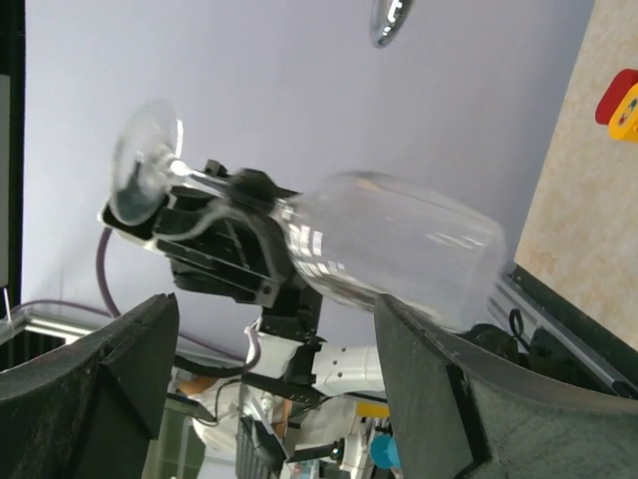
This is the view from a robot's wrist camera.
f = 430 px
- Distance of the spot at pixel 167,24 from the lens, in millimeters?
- 724 mm
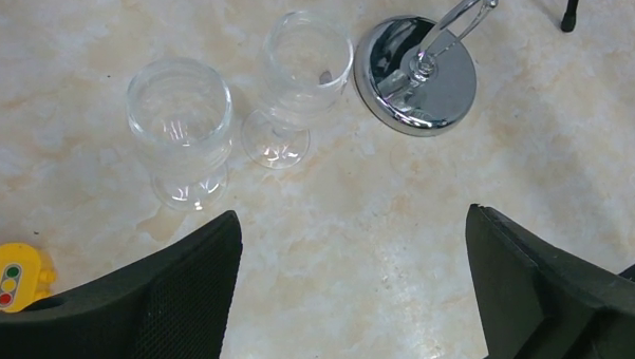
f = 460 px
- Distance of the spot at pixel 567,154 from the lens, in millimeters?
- 541 mm
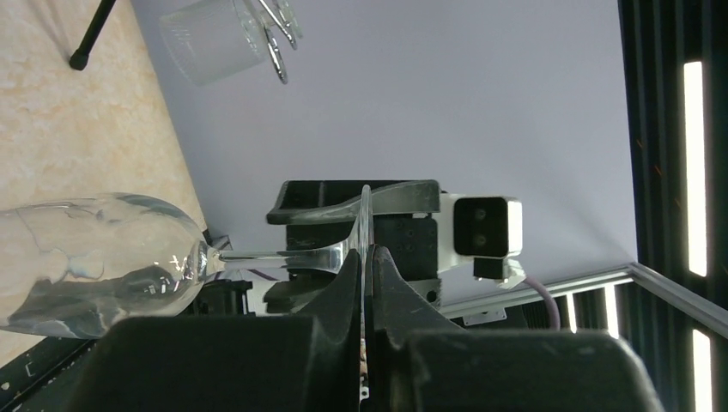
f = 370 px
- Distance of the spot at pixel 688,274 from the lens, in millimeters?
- 2209 mm
